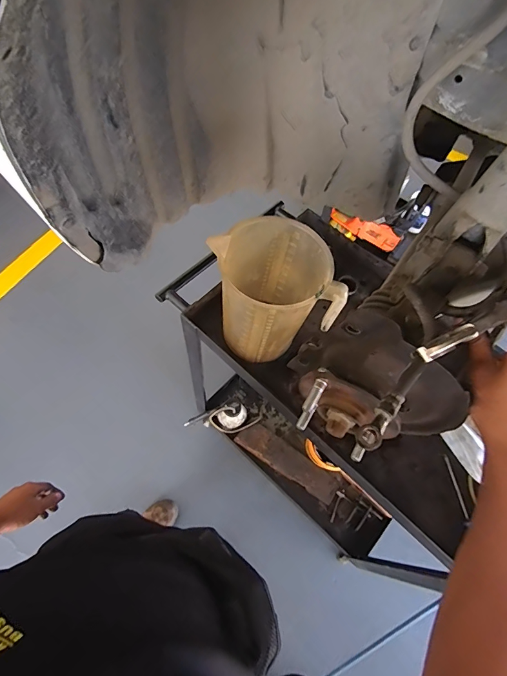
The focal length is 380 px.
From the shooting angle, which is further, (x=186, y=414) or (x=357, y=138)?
(x=186, y=414)

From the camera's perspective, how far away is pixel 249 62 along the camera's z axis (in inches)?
17.79

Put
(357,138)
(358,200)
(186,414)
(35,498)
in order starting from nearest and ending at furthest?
(357,138), (358,200), (35,498), (186,414)

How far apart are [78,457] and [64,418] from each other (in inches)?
7.41

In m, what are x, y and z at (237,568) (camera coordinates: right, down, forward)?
(-0.022, 0.315, 0.519)

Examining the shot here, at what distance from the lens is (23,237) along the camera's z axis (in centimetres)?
201.7

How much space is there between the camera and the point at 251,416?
1542mm

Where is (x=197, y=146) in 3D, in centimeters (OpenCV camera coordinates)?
(-7.6, -26.1, 51.9)

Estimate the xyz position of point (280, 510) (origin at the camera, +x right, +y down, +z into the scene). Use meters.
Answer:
(0.106, 0.682, 1.502)

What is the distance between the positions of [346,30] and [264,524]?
4.993 ft

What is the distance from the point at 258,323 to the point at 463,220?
1.281 ft

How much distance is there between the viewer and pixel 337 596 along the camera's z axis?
1328mm

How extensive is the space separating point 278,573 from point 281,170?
1.412 metres

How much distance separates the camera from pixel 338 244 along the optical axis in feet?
3.292

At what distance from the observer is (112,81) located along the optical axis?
1.194 feet

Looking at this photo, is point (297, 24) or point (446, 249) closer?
point (446, 249)

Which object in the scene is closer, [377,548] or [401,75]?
[401,75]

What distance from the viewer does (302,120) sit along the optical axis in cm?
49.7

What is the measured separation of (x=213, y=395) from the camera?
1550 millimetres

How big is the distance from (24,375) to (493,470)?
185.3 centimetres

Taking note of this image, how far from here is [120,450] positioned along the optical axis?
1.651 metres

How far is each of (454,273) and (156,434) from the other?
1538mm

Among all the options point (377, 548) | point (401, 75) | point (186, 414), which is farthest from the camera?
point (186, 414)
